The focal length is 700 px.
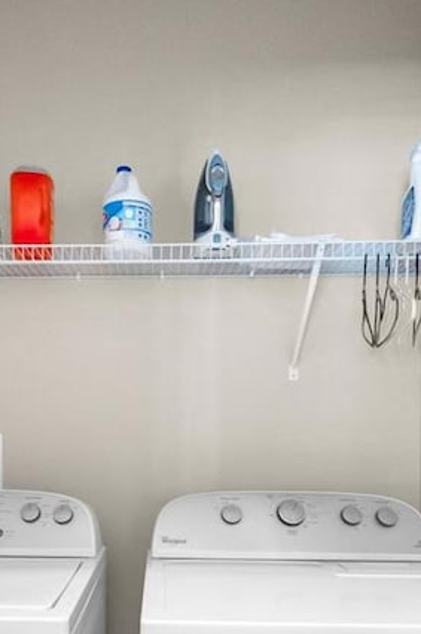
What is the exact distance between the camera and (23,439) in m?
2.03

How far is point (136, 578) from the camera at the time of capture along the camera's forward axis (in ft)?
6.49

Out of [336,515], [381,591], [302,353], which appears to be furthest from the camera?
[302,353]

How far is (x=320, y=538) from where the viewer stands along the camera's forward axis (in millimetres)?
1761

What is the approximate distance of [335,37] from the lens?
2296 mm

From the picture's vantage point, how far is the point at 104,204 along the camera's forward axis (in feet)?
6.42

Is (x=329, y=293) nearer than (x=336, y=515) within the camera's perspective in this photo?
No

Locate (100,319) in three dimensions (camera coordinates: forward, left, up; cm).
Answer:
(210, 33, -1)

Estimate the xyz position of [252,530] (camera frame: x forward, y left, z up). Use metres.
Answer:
(1.76, -0.11, -0.55)

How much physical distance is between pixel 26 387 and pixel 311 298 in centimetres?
86

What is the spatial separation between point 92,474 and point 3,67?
1.24 meters

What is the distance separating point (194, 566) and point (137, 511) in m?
0.42

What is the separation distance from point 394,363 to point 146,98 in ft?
3.50

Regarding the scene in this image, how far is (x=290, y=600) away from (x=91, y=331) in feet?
3.65

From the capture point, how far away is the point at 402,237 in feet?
6.69

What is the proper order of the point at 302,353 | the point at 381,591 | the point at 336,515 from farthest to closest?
the point at 302,353 > the point at 336,515 > the point at 381,591

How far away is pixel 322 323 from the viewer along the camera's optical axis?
7.03 feet

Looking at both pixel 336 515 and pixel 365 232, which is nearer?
pixel 336 515

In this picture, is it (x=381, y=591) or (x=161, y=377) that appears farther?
(x=161, y=377)

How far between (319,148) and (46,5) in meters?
0.91

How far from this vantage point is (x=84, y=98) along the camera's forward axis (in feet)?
7.29

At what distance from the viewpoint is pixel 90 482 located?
201cm

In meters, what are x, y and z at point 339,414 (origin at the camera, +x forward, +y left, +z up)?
(2.10, -0.38, -0.30)
